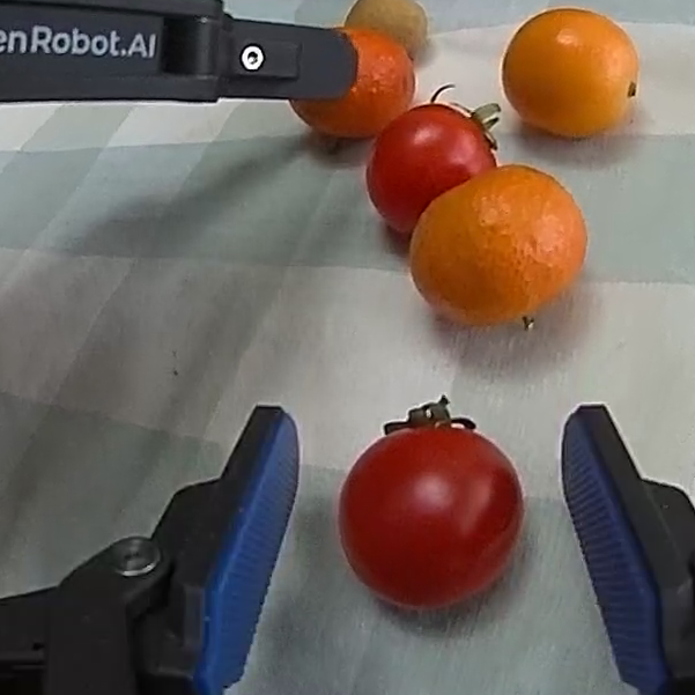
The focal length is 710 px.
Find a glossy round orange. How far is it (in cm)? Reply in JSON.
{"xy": [497, 248], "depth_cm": 13.8}
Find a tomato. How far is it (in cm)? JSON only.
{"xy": [434, 509], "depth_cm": 10.8}
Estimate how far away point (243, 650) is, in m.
0.077
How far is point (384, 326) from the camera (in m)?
0.166
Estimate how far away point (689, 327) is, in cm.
14.7
